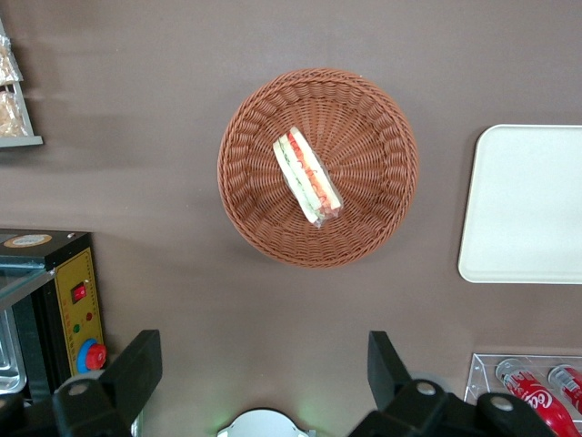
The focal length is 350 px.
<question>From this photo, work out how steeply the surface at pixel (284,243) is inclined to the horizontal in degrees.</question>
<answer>55</answer>
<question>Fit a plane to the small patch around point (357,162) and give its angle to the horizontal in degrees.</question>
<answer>2</answer>
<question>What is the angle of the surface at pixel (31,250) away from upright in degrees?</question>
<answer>1</answer>
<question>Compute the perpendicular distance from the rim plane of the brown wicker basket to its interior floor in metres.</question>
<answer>0.04</answer>
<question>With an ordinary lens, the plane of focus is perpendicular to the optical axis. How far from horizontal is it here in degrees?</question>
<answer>16</answer>
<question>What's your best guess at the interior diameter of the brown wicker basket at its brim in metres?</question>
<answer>0.27</answer>
